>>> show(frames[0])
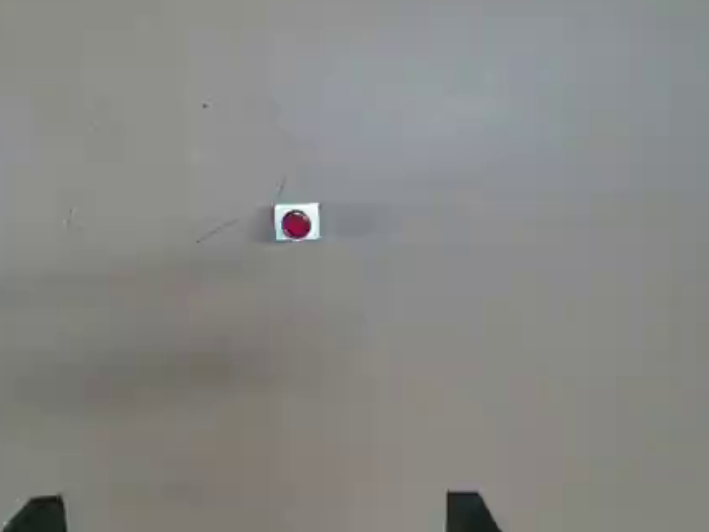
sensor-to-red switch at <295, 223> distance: 51 cm
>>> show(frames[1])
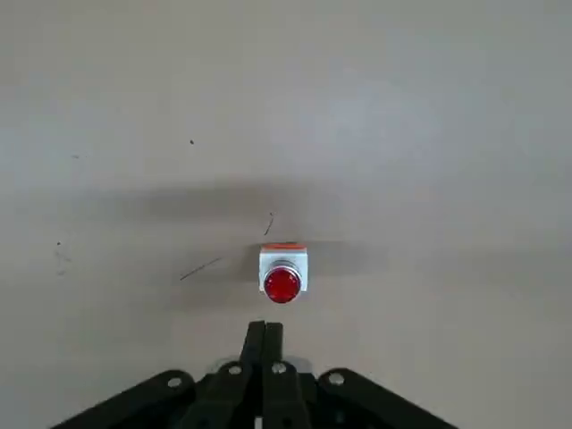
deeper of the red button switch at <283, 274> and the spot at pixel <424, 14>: the spot at pixel <424, 14>
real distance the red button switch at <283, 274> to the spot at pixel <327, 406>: 14 cm
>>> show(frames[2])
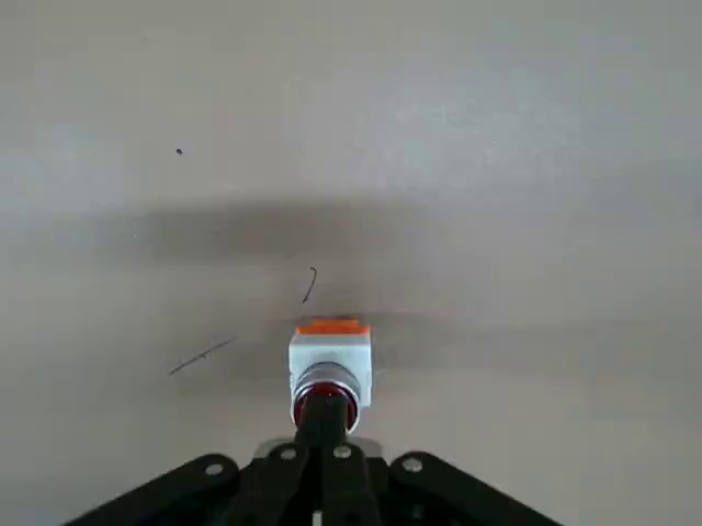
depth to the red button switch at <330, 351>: 18 cm
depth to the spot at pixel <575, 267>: 23 cm
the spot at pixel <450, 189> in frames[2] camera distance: 22 cm
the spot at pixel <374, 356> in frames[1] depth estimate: 32 cm
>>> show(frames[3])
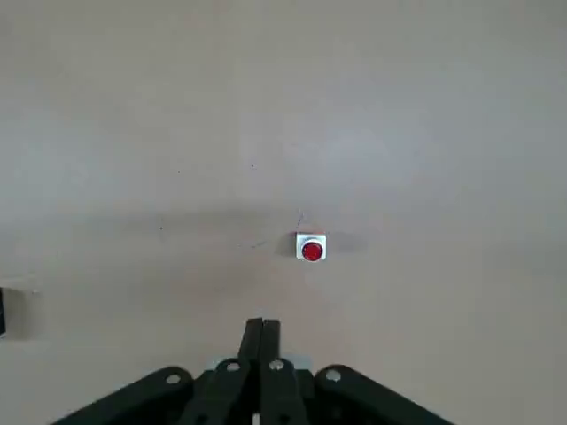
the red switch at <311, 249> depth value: 40 cm
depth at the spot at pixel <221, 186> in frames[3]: 47 cm
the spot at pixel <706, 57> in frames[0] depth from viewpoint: 59 cm
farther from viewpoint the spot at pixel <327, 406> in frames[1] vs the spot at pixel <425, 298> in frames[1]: the spot at pixel <425, 298> in frames[1]
